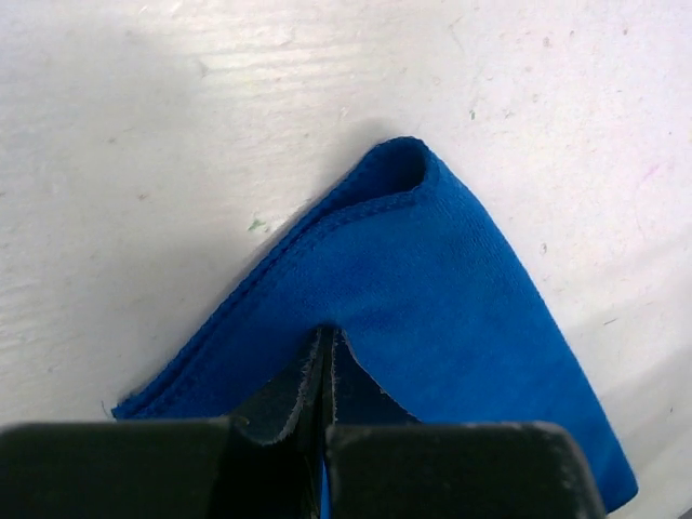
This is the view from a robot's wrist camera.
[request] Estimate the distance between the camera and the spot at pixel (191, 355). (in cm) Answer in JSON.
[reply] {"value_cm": 13.0}
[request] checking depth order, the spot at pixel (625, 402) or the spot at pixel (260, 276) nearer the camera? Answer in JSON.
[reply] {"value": "spot at pixel (260, 276)"}
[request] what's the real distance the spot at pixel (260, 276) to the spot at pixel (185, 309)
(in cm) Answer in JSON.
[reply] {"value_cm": 2.4}
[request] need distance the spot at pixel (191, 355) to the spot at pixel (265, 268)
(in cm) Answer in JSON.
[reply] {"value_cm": 3.5}
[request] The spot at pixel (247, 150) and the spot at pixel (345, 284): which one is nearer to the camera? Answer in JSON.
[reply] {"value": "spot at pixel (247, 150)"}
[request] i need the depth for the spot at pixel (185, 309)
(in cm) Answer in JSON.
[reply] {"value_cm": 12.7}
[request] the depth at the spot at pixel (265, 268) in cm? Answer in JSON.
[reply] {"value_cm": 13.2}
